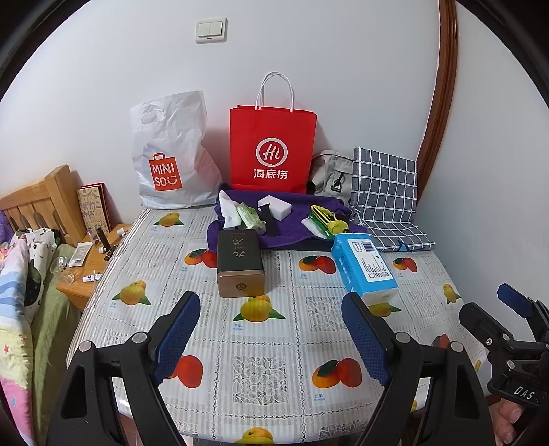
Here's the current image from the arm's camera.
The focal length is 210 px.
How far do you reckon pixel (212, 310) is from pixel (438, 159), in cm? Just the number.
89.5
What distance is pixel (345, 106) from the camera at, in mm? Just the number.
547
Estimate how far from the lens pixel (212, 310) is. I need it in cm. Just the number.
34.2
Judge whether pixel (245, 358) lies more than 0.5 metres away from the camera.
No.
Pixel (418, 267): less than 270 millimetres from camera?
No.
